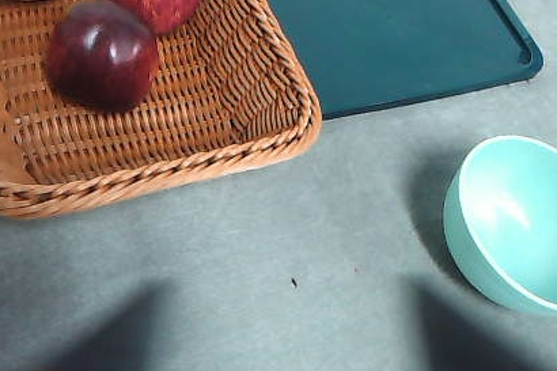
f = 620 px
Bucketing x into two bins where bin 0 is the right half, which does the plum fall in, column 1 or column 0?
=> Column 1
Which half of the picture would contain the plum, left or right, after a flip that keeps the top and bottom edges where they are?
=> Right
